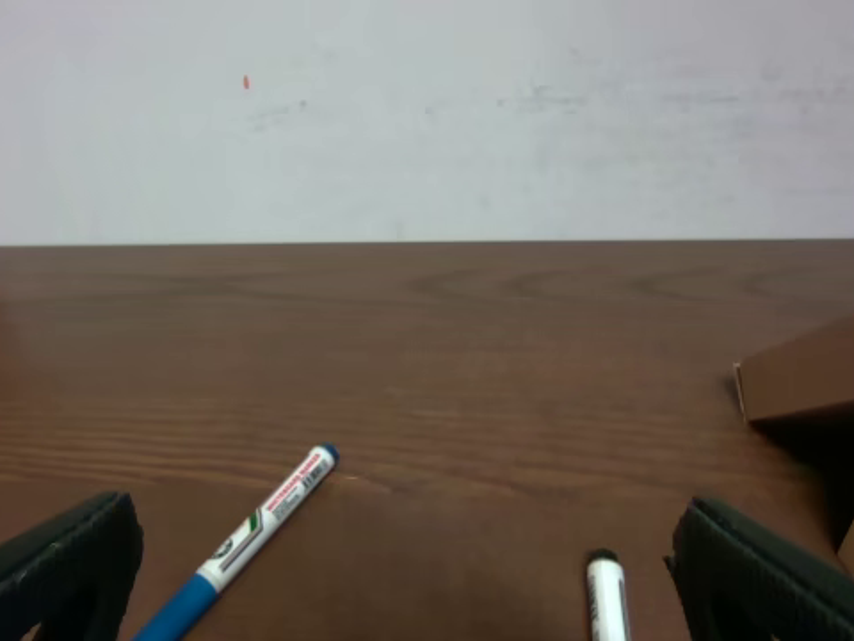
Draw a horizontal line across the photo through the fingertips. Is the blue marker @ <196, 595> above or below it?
Below.
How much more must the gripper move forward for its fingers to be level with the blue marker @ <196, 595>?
10.8 cm.
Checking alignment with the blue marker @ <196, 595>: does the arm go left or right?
Left.
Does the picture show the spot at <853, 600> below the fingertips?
Yes.
